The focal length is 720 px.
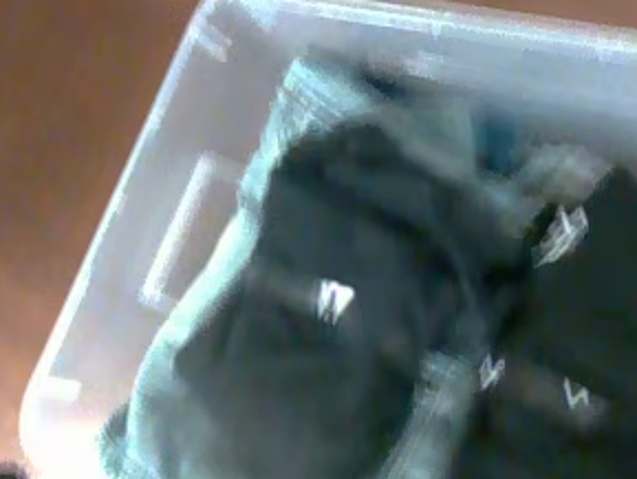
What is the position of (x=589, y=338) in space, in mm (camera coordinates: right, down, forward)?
(101, 37, 257)

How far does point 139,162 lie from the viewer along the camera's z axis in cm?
40.4

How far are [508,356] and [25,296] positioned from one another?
0.479 meters

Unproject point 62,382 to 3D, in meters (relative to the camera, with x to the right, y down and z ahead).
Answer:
(-0.140, 0.079, 0.404)

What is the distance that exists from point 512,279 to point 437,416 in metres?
0.065

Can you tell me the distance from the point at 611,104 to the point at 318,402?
0.186 m

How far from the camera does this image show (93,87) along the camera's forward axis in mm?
668

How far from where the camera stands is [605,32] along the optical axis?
1.425 feet

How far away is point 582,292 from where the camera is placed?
26.2 cm

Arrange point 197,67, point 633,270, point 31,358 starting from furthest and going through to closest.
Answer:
point 31,358 > point 197,67 > point 633,270

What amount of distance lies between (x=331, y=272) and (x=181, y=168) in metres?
0.144

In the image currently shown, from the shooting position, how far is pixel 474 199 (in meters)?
0.300

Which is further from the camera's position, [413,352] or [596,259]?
[413,352]

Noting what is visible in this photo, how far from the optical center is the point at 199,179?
1.409ft

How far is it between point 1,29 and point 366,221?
2.022ft

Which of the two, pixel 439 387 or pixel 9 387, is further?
pixel 9 387

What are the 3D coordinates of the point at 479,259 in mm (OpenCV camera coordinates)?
(67, 8, 292)

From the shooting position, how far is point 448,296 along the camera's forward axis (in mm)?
295

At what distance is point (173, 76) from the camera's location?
406mm

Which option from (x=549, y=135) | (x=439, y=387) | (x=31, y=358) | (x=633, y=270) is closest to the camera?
(x=633, y=270)

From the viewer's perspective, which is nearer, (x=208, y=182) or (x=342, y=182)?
(x=342, y=182)

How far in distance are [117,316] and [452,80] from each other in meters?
0.229

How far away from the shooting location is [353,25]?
1.192 ft
